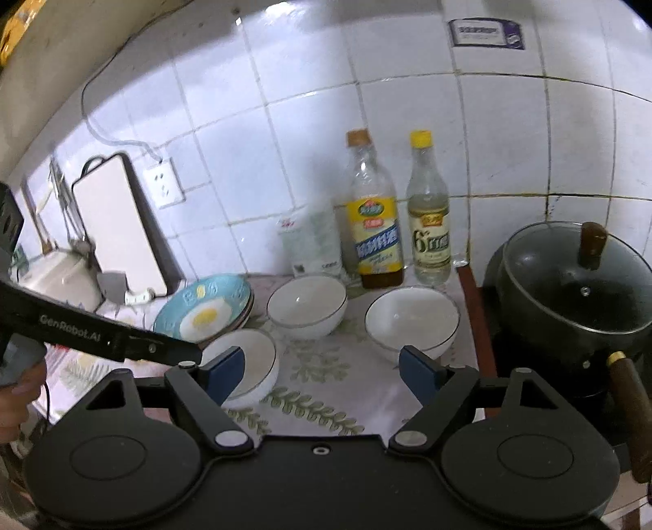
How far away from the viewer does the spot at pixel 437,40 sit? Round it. roughly 0.31 m
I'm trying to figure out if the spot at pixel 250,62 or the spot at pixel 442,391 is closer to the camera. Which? the spot at pixel 442,391
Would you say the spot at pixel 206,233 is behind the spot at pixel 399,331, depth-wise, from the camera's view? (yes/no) yes
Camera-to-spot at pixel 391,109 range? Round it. roughly 0.40 m
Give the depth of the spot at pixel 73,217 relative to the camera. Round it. roughly 0.66 m
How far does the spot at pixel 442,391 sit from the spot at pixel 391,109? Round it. roughly 0.45 m
